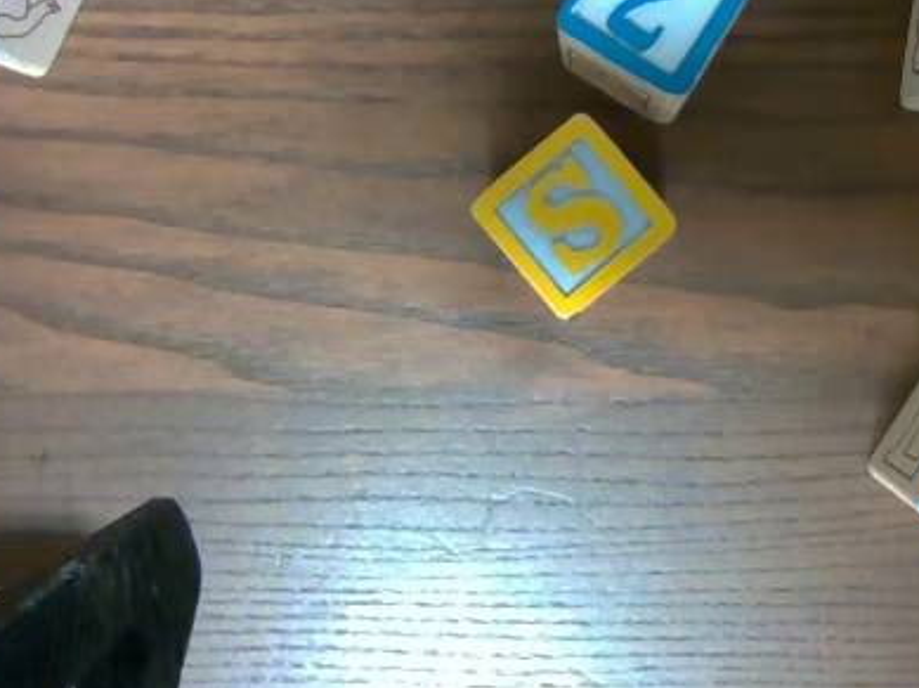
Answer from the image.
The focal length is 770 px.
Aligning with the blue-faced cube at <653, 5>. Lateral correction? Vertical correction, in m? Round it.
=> right 0.02 m, up 0.06 m
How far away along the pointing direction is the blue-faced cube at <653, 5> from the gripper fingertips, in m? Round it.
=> 0.09 m
